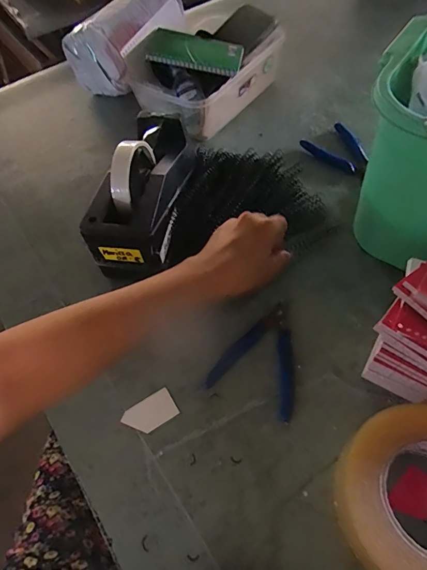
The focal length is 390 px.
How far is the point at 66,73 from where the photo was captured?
2.408 feet

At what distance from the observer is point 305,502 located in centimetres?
32.4

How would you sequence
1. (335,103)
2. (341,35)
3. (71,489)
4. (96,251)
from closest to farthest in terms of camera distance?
(96,251) < (71,489) < (335,103) < (341,35)

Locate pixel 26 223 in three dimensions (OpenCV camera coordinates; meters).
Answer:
(-0.257, -0.085, 0.537)

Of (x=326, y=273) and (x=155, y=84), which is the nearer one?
(x=326, y=273)

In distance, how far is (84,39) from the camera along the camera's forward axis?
0.622m

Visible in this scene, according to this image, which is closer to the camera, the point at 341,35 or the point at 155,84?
the point at 155,84

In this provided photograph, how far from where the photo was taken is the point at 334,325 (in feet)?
1.349

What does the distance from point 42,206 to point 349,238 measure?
41.2cm

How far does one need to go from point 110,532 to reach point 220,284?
0.230 m

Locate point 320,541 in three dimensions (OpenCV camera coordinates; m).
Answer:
(0.084, 0.201, 0.306)

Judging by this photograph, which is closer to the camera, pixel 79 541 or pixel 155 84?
pixel 79 541

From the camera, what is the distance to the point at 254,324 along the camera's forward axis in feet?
1.342

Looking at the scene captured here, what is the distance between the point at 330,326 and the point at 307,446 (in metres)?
0.125

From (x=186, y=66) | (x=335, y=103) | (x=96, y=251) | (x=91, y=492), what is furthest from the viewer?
(x=335, y=103)

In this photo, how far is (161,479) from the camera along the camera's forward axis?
13.56 inches

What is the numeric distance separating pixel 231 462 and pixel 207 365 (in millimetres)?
91

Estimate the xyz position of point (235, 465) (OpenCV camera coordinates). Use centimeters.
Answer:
(2.0, 16.0, 34.6)

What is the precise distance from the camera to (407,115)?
0.300 metres

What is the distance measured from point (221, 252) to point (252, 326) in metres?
0.096

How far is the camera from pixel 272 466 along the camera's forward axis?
343mm

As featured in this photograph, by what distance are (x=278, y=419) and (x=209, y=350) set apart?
9.3 cm

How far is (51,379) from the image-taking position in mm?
311
